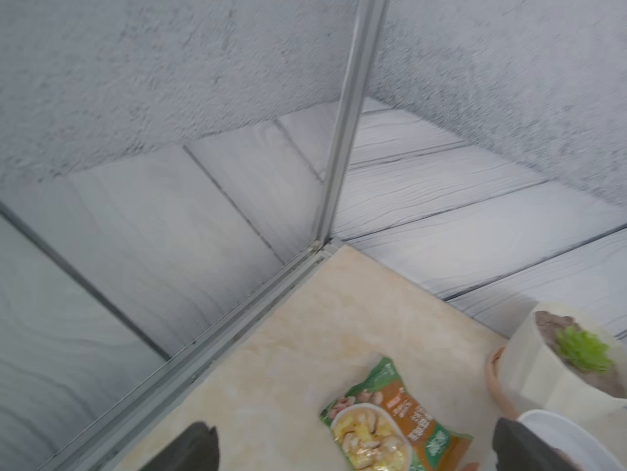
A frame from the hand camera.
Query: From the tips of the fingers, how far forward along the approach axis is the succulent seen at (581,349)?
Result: Approx. 9.4 inches
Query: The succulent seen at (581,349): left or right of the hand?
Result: Right
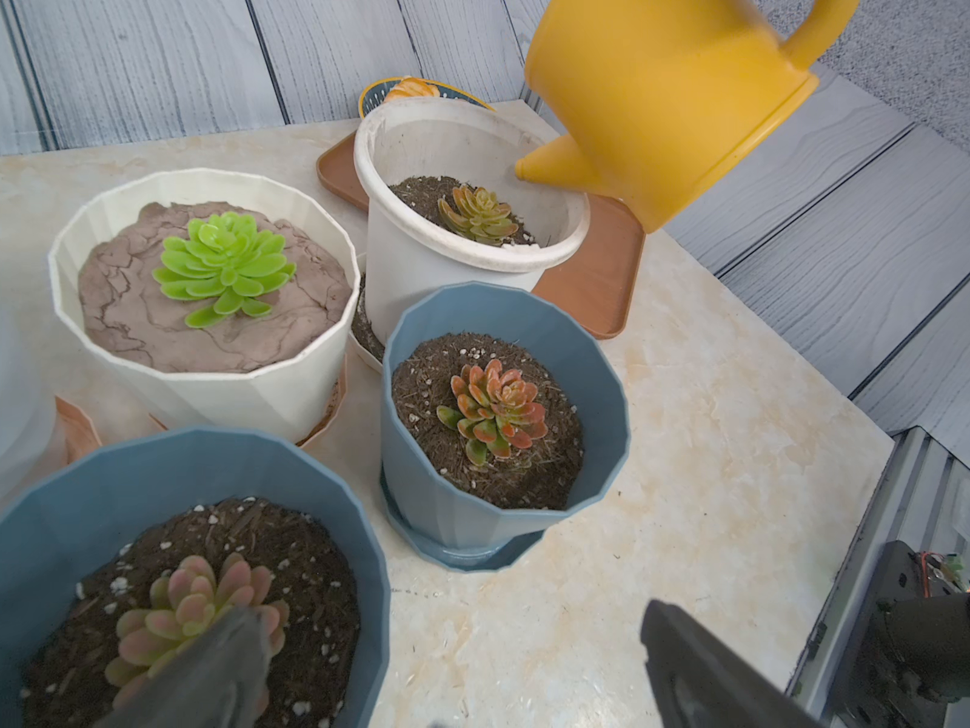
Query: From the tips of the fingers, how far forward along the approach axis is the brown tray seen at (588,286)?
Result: Approx. 16.2 inches
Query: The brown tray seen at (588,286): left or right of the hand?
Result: Right
